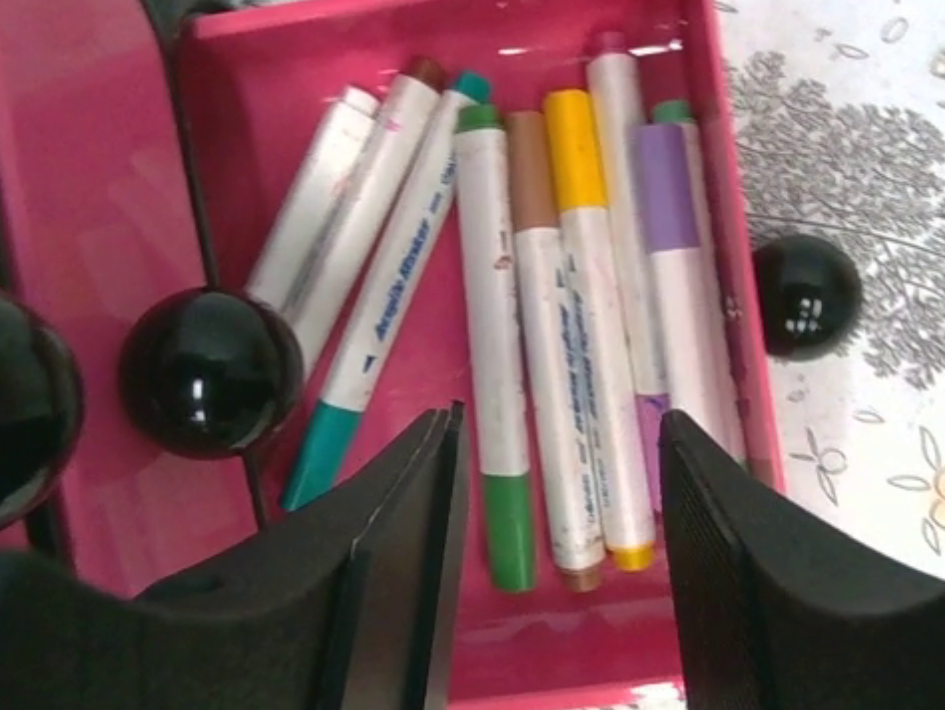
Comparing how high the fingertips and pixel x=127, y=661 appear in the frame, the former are higher.
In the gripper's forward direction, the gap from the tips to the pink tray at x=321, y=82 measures 11.3 centimetres.
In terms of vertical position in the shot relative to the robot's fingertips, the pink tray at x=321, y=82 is further up.
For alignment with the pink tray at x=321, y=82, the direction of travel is left.
